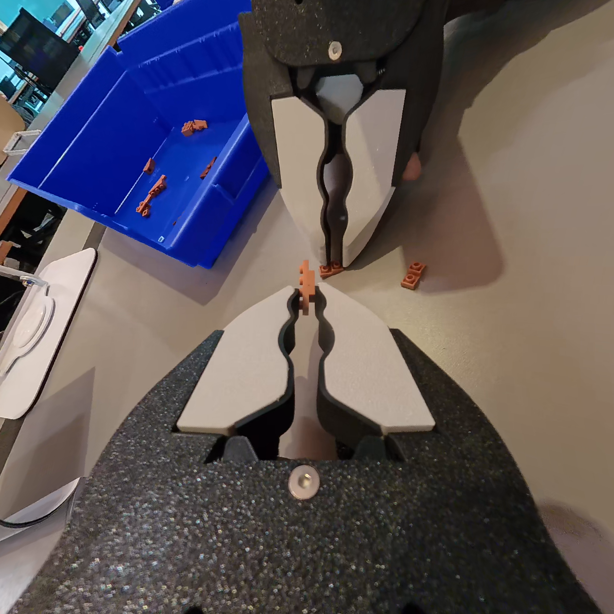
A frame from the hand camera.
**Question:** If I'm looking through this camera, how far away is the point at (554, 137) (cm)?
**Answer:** That's 15 centimeters.

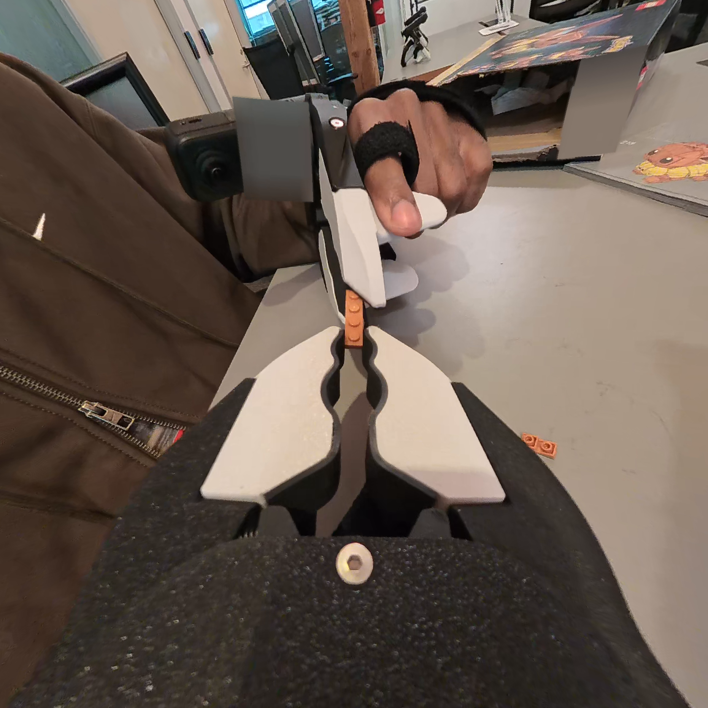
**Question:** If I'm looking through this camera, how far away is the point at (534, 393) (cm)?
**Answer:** That's 19 centimeters.

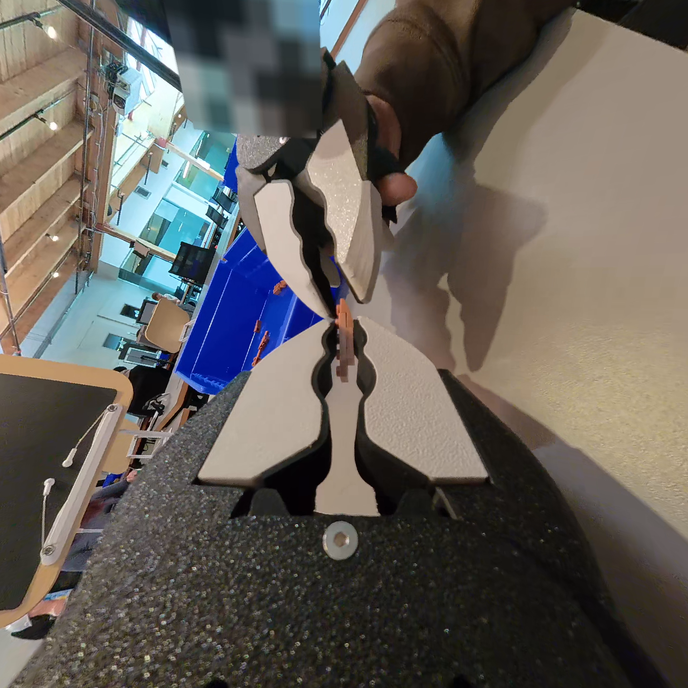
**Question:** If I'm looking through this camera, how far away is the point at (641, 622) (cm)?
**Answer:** That's 9 centimeters.

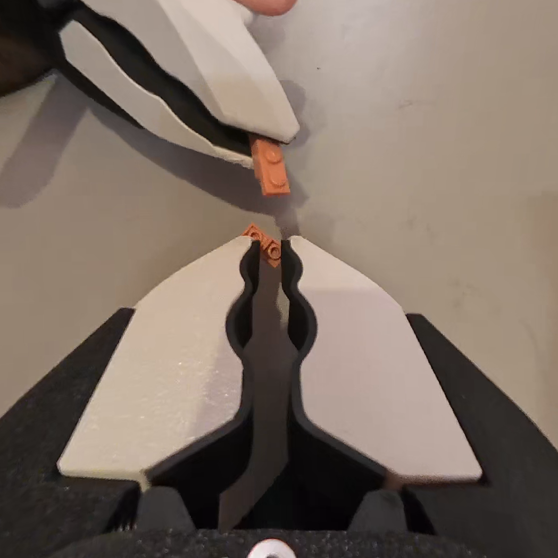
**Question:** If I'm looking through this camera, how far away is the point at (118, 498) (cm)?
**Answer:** That's 6 centimeters.

